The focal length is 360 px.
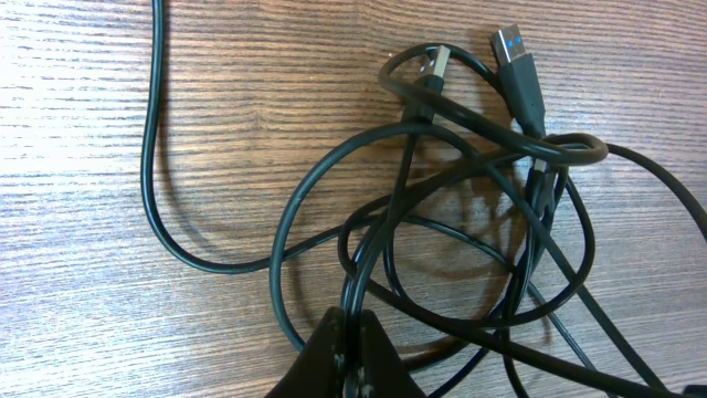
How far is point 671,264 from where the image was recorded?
0.20m

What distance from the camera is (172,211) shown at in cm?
12.6

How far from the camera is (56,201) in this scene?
0.380 feet

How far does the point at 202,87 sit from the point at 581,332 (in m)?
0.22

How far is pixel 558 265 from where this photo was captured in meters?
0.17

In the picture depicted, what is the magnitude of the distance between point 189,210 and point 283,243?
36mm

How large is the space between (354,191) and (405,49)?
0.06 meters

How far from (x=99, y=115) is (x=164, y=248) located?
48mm

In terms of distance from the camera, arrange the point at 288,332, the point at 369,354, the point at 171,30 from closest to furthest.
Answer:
the point at 369,354, the point at 171,30, the point at 288,332

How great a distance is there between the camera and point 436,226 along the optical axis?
0.496ft

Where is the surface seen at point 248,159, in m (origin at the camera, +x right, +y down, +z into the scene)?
(-0.038, -0.014, 0.129)

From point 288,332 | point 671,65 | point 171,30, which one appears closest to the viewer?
point 171,30

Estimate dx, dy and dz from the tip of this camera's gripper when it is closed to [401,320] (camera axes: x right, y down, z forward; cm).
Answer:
(2.2, 2.0, 6.5)

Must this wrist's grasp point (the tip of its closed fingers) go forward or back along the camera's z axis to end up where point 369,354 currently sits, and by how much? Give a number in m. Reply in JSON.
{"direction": "back", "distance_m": 0.028}

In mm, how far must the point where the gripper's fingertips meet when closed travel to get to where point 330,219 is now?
54

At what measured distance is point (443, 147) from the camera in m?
0.15

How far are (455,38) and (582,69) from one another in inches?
2.54

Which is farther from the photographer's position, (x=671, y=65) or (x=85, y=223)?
(x=671, y=65)

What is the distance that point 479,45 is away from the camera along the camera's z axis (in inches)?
5.60

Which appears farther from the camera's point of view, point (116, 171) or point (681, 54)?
point (681, 54)

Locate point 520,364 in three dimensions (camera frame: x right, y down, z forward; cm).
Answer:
(8.7, 8.5, 18.5)

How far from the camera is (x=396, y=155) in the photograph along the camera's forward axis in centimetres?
14.3

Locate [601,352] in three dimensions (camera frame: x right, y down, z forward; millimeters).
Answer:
(140, 86, 200)

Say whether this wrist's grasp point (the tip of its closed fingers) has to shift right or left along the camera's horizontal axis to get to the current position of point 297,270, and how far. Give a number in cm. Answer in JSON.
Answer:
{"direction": "left", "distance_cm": 2.2}

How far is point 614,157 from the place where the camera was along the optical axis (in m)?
0.17

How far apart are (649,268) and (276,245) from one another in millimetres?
204

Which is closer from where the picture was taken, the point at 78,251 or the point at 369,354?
the point at 369,354
